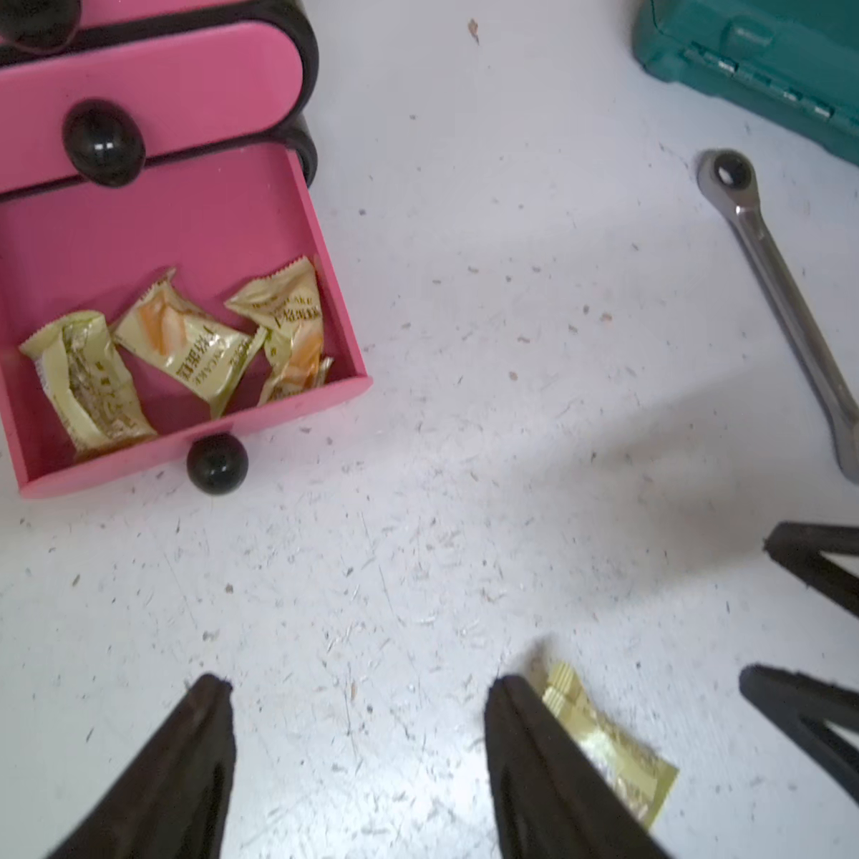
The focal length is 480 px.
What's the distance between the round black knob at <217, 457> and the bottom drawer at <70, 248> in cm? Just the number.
14.8
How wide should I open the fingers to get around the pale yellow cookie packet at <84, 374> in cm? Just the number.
4.0
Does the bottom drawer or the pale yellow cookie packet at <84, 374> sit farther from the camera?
bottom drawer
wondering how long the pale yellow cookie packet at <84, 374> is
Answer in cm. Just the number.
6.6
